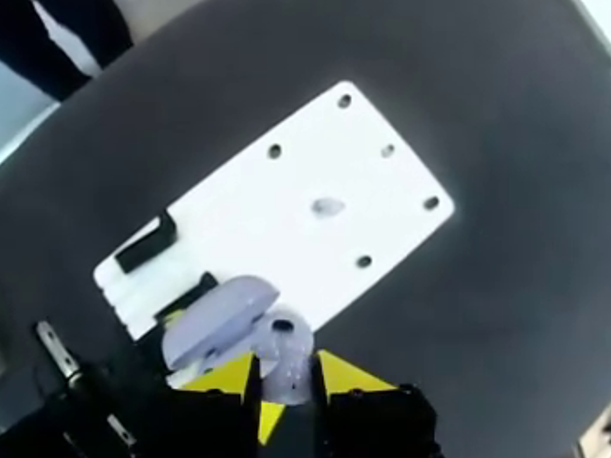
far object the spot at pixel column 12, row 291 vs the earbud at column 282, row 341:
The spot at pixel column 12, row 291
the spot at pixel column 239, row 265 → the earbud at column 282, row 341 length:
19.1 centimetres
distance from the spot at pixel column 218, row 118 to the spot at pixel column 603, row 282:
44.4 centimetres
the spot at pixel column 603, row 282 camera depth:
30.7 centimetres
the spot at pixel column 334, row 249 distance from viewpoint:
30.1 centimetres
the spot at pixel column 334, row 249 to the spot at pixel column 450, row 187 straight line:
12.3 centimetres
the spot at pixel column 371, row 258 → the spot at pixel column 12, row 291 length:
36.1 centimetres
estimated depth of the spot at pixel column 371, row 258:
30.1 centimetres
